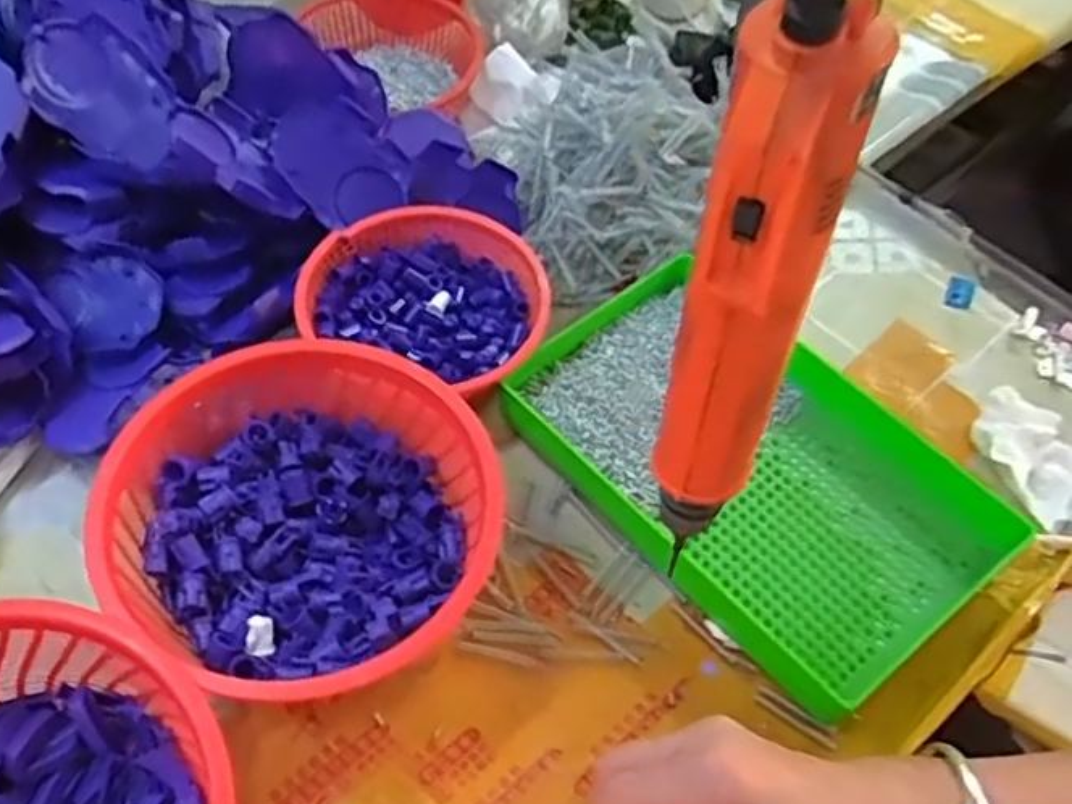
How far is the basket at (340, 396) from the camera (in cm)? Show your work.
Opposite edges: (83, 518), (506, 515)
Real span: about 20.6 cm
Apparent span = sqrt((506 - 83)^2 + (518 - 515)^2) = 423 px
Focal length: about 910 px
Depth = focal length * real span / apparent span = 910 * 20.6 / 423 = 44.3 cm
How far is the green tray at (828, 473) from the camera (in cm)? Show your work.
Opposite edges: (594, 311), (931, 638)
Real span: about 25.1 cm
Apparent span = sqrt((931 - 594)^2 + (638 - 311)^2) = 470 px
Depth = focal length * real span / apparent span = 910 * 25.1 / 470 = 48.6 cm
